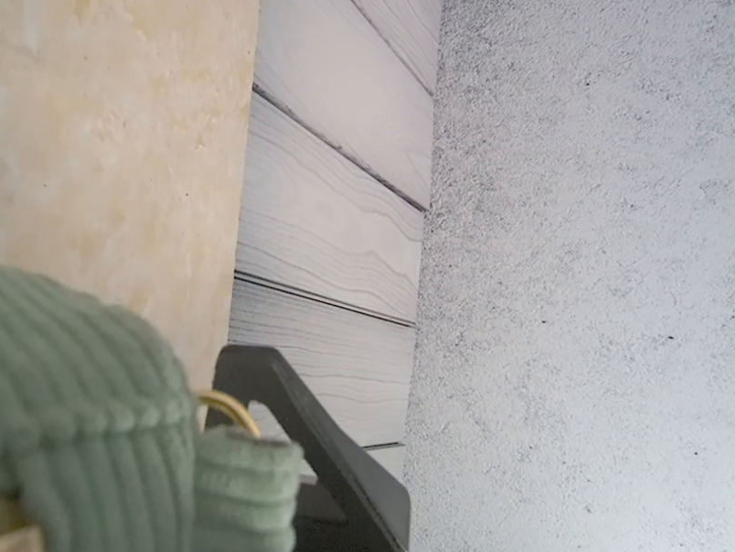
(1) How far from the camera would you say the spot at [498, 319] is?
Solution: 74 centimeters.
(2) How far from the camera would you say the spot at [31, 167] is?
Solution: 30 centimeters.
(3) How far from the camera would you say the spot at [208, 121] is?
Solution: 57 centimeters.
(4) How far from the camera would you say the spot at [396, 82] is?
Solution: 72 centimeters.
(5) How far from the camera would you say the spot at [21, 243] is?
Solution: 30 centimeters.
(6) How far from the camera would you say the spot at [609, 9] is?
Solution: 72 centimeters.
